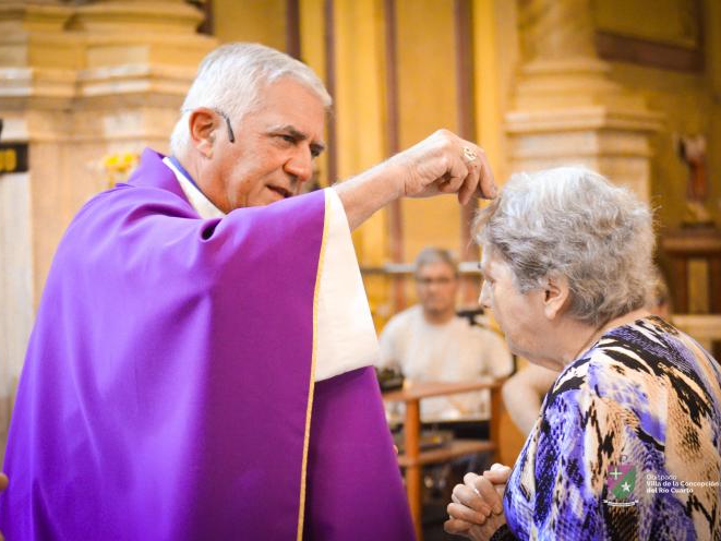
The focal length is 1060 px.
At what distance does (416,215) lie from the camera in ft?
26.8

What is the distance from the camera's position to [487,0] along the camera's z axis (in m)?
8.11

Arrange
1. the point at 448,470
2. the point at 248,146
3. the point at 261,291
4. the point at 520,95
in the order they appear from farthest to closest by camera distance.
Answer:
the point at 520,95
the point at 448,470
the point at 248,146
the point at 261,291

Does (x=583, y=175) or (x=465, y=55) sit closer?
(x=583, y=175)

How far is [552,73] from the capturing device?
25.4 ft

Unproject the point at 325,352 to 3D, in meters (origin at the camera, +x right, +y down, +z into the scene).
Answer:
(-0.06, 0.15, 1.92)

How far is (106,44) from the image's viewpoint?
583cm

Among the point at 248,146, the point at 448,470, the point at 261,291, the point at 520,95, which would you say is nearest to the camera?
the point at 261,291

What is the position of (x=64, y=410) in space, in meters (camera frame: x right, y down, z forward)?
(-0.56, 0.27, 2.02)

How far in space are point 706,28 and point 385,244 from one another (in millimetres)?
4539

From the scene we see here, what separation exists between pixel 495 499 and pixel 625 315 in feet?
1.55

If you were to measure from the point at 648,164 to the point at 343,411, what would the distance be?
600 centimetres

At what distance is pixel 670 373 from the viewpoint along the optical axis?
1.85 meters

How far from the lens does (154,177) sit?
2.29 m

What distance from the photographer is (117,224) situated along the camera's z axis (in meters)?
2.00

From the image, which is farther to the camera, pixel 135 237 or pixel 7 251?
pixel 7 251

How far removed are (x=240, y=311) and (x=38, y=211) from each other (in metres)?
4.02

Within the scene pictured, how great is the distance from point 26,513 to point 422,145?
1.06 metres

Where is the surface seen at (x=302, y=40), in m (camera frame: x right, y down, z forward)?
(-0.43, -1.72, 7.97)

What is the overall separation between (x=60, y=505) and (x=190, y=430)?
385mm

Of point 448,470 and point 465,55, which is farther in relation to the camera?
point 465,55

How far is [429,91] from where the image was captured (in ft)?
27.0

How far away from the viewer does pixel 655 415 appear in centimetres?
179
